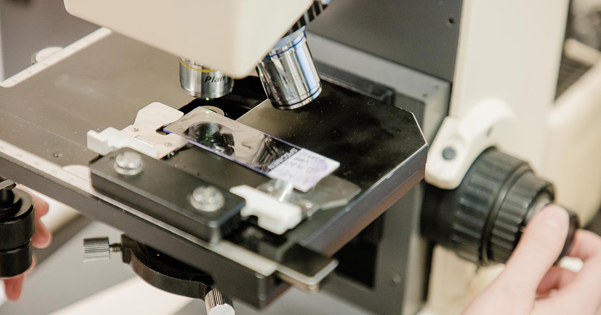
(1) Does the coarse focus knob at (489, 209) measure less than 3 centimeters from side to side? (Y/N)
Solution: N.
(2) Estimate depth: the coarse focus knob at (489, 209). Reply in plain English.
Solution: The distance from the camera to the coarse focus knob at (489, 209) is 46.2 centimeters.
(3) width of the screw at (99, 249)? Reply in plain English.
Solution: The real width of the screw at (99, 249) is roughly 0.9 centimeters.
